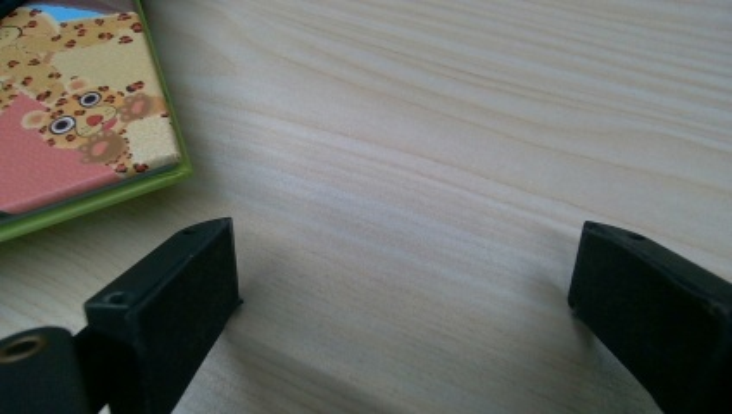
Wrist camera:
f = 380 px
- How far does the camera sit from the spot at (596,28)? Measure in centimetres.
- 15.0 centimetres
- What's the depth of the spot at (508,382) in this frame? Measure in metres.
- 0.088 metres
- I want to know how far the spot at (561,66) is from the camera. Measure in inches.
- 5.5 inches
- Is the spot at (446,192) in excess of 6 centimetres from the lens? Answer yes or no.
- yes
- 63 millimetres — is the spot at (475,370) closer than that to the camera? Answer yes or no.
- no
